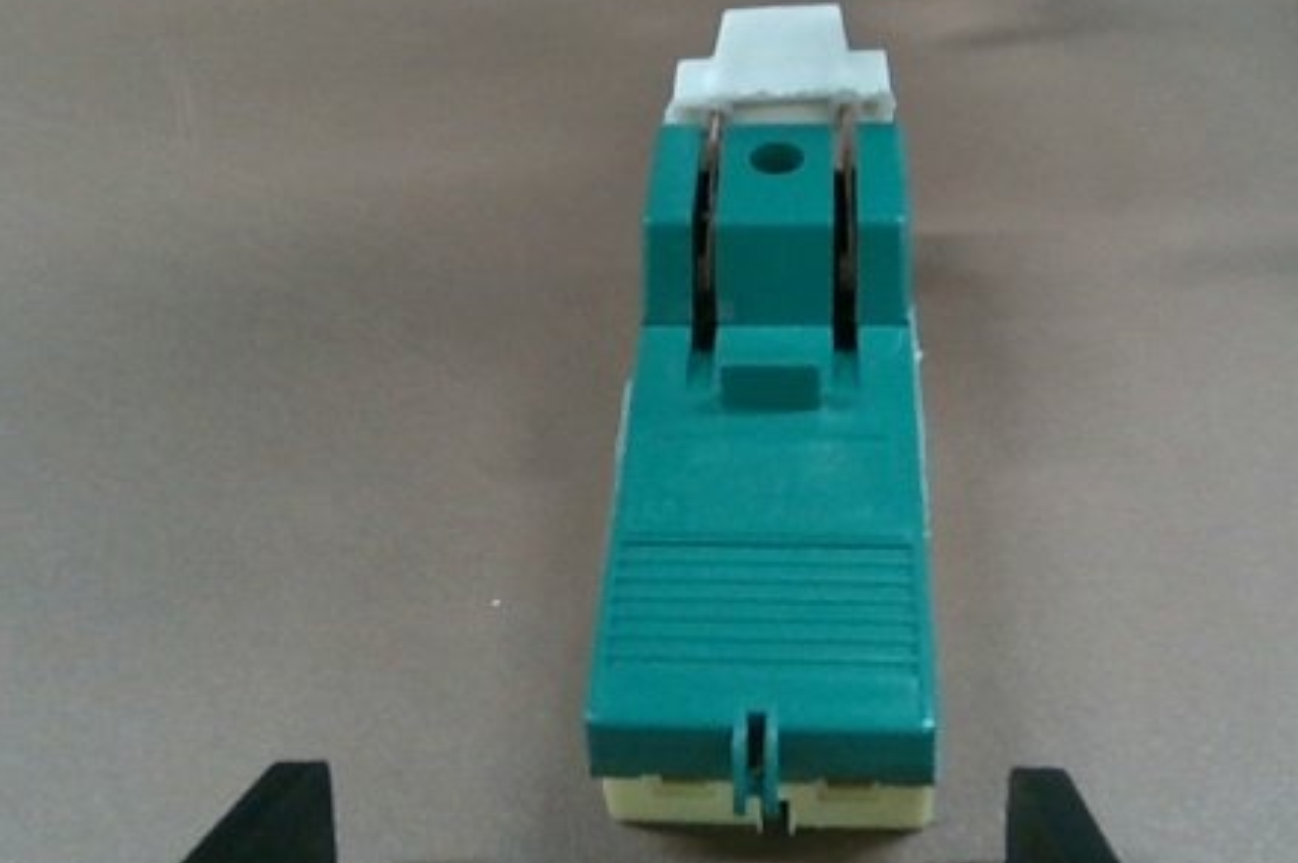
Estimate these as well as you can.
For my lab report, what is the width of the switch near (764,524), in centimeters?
About 4cm.
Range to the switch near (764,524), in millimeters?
153mm from the camera.
